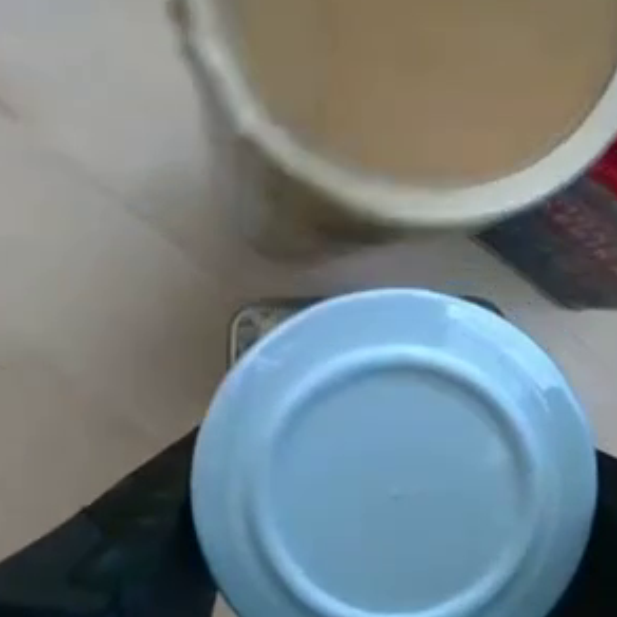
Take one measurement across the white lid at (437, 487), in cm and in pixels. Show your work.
Physical size ≈ 4.6 cm
Opposite edges: (193, 487), (594, 487)
Apparent size = 594 − 193 = 401 px
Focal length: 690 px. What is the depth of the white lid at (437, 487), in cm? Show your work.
Depth = focal length × physical size ÷ apparent size = 690 × 4.6 ÷ 401 = 7.9 cm
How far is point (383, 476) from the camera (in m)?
0.076
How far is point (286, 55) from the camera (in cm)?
8.2
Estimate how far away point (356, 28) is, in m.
0.084
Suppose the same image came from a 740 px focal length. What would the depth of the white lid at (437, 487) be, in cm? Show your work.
Depth = focal length × physical size ÷ apparent size = 740 × 4.6 ÷ 401 = 8.5 cm
